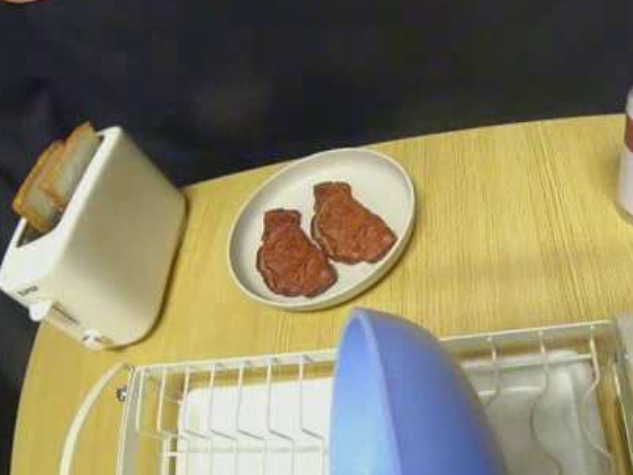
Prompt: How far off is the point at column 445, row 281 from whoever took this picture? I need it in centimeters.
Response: 42.8 cm

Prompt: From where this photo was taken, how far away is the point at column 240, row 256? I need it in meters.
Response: 0.519 m

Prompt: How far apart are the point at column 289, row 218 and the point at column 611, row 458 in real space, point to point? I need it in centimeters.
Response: 38.7 cm

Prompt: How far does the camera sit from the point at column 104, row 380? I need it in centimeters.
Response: 43.4 cm

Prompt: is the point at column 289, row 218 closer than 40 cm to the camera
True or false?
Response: false

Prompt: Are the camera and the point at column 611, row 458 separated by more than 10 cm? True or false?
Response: true

